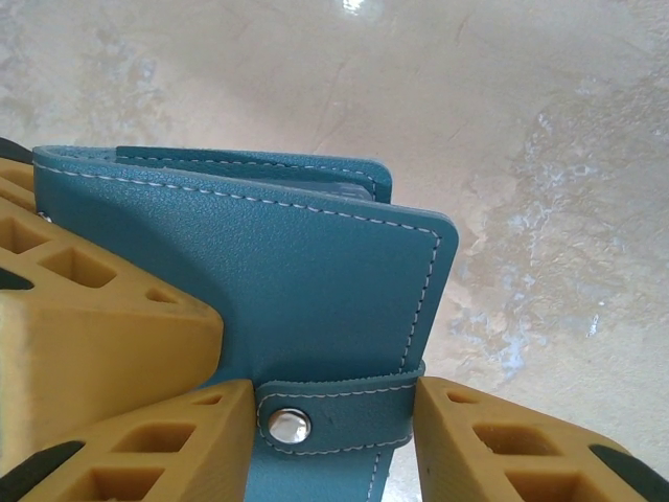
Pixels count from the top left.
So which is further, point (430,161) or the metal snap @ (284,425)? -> I'd go with point (430,161).
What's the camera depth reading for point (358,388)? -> Point (358,388) sits about 3.5 in away.
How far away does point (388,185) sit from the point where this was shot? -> It's roughly 3.3 in from the lens.
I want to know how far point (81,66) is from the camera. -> Close to 13.2 in.
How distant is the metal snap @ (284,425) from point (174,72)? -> Looks like 11.6 in.
